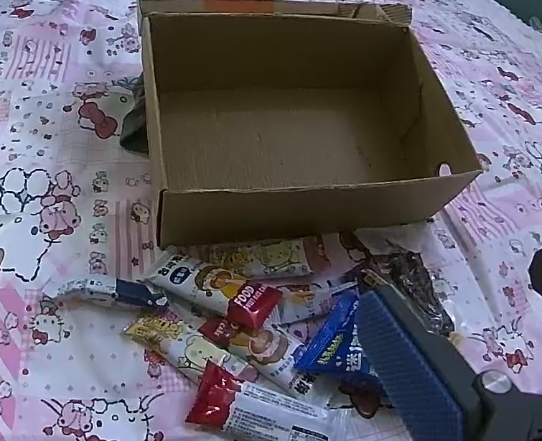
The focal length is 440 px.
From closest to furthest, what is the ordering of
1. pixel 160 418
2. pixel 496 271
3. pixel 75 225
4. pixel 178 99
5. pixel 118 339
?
pixel 160 418 → pixel 118 339 → pixel 75 225 → pixel 496 271 → pixel 178 99

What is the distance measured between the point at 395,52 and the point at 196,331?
0.359 m

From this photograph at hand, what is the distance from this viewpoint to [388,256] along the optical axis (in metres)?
0.390

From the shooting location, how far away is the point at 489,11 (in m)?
1.039

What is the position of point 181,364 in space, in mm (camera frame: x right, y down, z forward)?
(-57, 99, 286)

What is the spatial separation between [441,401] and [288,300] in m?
0.264

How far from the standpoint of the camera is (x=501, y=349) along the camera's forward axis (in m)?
0.345

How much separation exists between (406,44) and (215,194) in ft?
0.955

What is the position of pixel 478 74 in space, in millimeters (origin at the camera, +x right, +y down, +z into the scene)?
(390, -243, 713)

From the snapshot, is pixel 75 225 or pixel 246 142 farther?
pixel 246 142

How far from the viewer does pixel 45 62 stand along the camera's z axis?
517 millimetres

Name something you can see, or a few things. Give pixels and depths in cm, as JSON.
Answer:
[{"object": "cardboard box", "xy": [298, 123], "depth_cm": 46.4}]

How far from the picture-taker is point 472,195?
480 mm

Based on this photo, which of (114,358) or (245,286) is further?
(245,286)

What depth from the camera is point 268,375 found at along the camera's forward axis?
297 millimetres

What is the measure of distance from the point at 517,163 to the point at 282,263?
374 millimetres

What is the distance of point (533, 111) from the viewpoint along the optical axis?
0.664m

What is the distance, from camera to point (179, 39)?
38.1 centimetres
